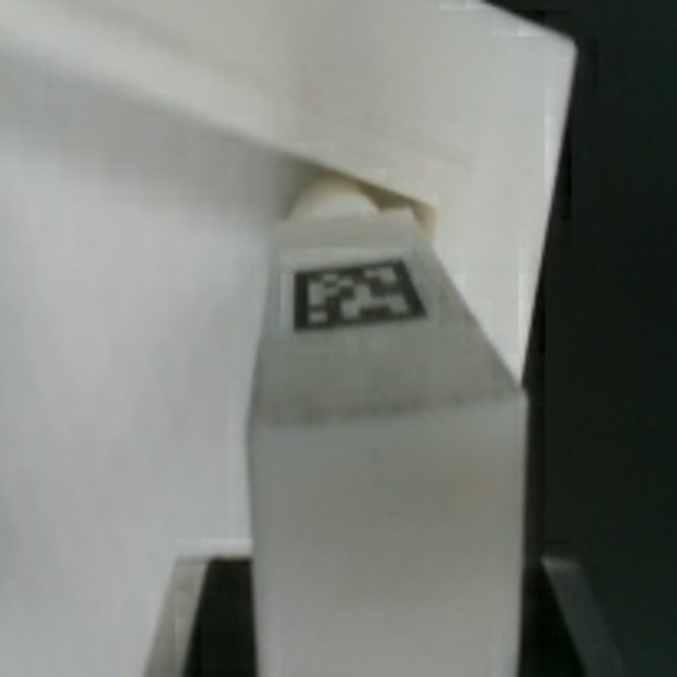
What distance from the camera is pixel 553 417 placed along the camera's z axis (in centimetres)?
16.6

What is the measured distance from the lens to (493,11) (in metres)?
0.119

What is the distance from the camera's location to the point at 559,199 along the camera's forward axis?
0.510ft

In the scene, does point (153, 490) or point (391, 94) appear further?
point (153, 490)

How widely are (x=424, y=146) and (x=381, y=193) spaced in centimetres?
1.2

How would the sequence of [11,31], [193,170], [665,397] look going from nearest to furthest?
[11,31], [193,170], [665,397]

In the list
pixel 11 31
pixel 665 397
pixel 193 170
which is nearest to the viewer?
pixel 11 31

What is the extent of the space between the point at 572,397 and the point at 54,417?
157mm

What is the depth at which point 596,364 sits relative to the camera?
0.540 ft

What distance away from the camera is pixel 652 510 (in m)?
0.174

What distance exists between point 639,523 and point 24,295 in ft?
0.634

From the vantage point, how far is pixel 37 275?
0.474 ft

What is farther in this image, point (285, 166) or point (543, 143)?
point (285, 166)

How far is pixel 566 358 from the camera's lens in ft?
0.536

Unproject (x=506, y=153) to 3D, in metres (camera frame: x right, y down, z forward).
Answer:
(0.040, -0.025, 0.123)

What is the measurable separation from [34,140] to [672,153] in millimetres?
182

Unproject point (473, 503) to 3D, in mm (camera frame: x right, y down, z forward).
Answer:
(16, 11, 63)

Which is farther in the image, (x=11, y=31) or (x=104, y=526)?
(x=104, y=526)

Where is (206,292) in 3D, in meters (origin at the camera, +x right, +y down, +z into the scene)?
(-0.038, -0.007, 0.149)

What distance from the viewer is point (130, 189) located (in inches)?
5.62

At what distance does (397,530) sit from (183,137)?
10.3 cm

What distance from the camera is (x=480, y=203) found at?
125mm
